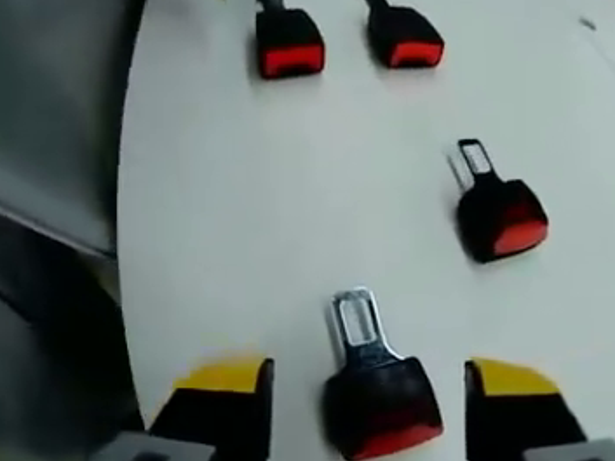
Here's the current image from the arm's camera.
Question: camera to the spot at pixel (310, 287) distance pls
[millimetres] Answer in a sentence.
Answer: In this image, the depth of the spot at pixel (310, 287) is roughly 203 millimetres.

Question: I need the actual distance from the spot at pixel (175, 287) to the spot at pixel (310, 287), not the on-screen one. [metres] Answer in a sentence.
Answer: The real-world distance between the spot at pixel (175, 287) and the spot at pixel (310, 287) is approximately 0.077 metres.

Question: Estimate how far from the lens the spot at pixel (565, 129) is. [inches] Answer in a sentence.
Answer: The estimated depth of the spot at pixel (565, 129) from the camera is 10.5 inches.

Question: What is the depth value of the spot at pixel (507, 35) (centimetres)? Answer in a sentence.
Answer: The range from the camera to the spot at pixel (507, 35) is 32.5 centimetres.

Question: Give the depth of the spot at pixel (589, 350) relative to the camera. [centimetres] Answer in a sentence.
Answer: Looking through the camera, the spot at pixel (589, 350) is about 18.7 centimetres away.

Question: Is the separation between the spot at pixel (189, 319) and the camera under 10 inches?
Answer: Yes

